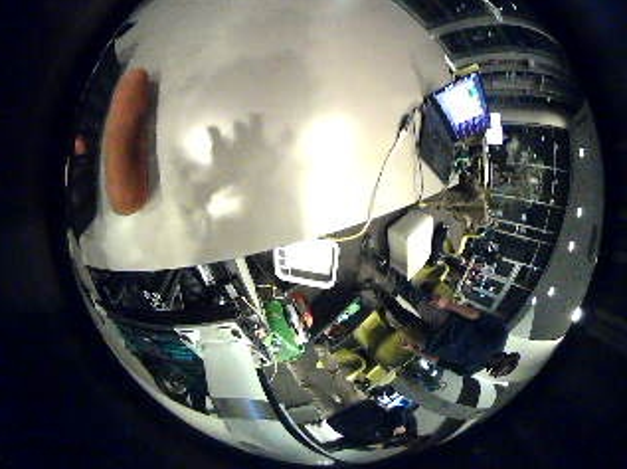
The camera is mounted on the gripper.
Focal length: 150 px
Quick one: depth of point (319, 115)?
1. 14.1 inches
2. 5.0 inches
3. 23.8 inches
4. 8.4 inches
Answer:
4. 8.4 inches
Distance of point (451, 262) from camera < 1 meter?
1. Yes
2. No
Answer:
2. No
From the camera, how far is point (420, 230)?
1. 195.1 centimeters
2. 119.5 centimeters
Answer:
2. 119.5 centimeters
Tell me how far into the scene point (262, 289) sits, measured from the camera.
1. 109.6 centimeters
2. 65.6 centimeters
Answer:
1. 109.6 centimeters
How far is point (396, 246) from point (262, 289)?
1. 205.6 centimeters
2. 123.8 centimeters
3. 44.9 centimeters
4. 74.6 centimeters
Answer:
2. 123.8 centimeters
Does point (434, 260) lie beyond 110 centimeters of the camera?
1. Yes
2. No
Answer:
1. Yes
